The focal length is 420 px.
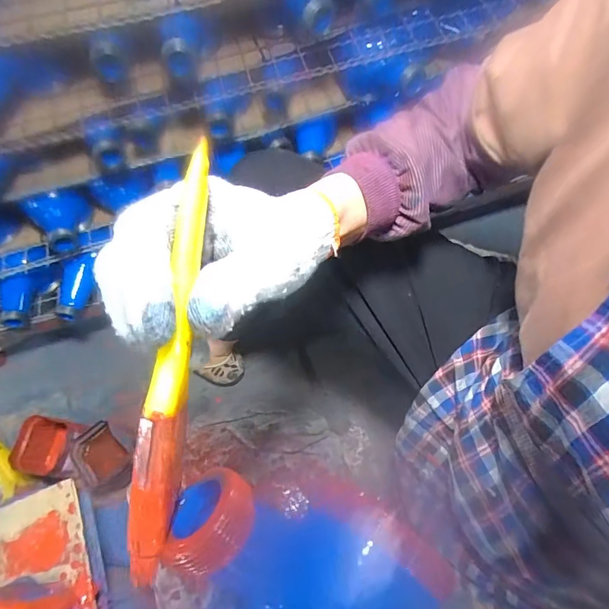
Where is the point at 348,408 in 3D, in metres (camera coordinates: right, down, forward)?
(0.079, 0.187, 0.747)

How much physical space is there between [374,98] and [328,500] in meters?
0.61

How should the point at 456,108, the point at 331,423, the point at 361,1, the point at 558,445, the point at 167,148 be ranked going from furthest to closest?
1. the point at 331,423
2. the point at 167,148
3. the point at 361,1
4. the point at 456,108
5. the point at 558,445

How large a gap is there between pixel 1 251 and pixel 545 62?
76.9cm

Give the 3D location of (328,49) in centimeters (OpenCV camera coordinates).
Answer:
(3.0, -31.7, 52.0)

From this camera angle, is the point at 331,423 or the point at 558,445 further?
the point at 331,423

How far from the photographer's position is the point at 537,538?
1.029 feet

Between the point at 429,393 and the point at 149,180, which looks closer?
the point at 429,393

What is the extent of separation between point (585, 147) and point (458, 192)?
0.396 feet

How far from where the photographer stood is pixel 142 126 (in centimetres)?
51.9

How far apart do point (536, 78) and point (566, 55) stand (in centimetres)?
2.1

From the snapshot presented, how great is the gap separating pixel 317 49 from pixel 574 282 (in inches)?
17.72

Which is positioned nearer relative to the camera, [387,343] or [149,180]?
[387,343]

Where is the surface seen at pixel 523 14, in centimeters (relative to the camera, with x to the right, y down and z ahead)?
(26.9, -35.5, 51.1)

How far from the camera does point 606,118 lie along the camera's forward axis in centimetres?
21.4

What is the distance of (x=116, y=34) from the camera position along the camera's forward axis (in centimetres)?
42.6

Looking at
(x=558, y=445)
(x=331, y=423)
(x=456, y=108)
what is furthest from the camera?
(x=331, y=423)

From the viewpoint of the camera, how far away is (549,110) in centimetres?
24.7

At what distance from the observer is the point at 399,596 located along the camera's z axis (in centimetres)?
18.9

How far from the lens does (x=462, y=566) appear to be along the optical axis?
40.6 centimetres

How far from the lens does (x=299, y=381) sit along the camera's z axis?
2.443ft

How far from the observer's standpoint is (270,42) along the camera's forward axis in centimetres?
52.3

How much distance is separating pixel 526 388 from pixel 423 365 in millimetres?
174
